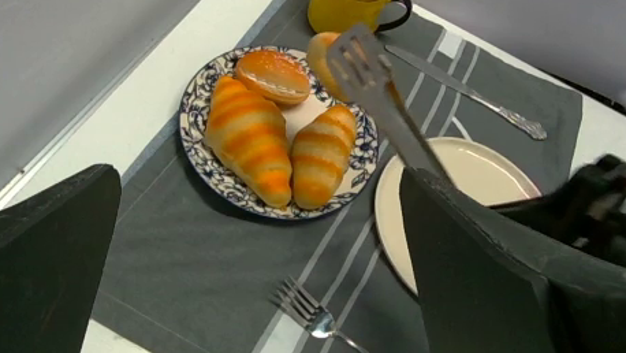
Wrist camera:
the patterned plate seen at (208,164) from gripper fingertips (cm): 39
